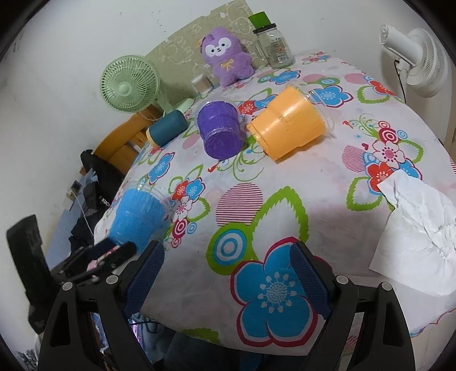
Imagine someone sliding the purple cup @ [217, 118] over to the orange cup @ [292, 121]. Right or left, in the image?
right
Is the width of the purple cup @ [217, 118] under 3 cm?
no
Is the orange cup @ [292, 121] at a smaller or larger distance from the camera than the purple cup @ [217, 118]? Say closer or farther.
closer
